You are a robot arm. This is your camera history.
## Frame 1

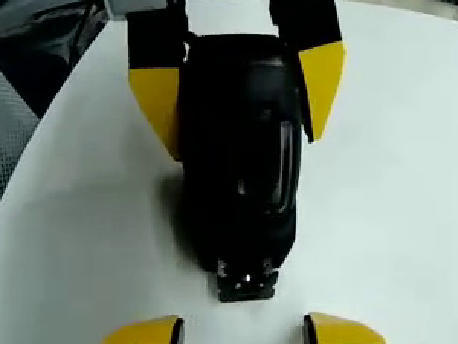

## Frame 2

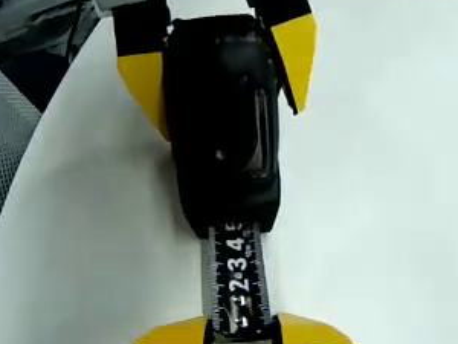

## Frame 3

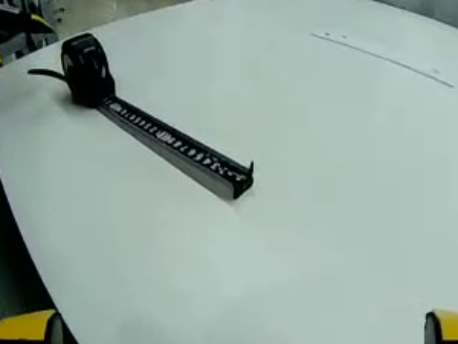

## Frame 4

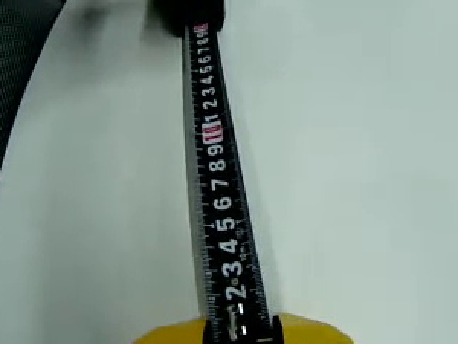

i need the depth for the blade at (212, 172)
148 mm
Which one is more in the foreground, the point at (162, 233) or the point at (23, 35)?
the point at (162, 233)
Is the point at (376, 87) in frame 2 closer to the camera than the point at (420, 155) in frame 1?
no
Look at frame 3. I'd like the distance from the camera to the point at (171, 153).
292 mm
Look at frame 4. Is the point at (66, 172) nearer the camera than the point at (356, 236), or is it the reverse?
the point at (356, 236)
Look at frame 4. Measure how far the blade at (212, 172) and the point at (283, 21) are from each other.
148 mm
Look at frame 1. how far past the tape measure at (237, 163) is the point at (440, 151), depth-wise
89 mm
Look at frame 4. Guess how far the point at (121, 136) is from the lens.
190 mm
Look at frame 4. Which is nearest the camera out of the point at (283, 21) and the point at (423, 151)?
the point at (423, 151)
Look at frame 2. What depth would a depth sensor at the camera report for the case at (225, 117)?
118 mm
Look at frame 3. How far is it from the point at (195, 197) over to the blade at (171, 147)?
59 mm
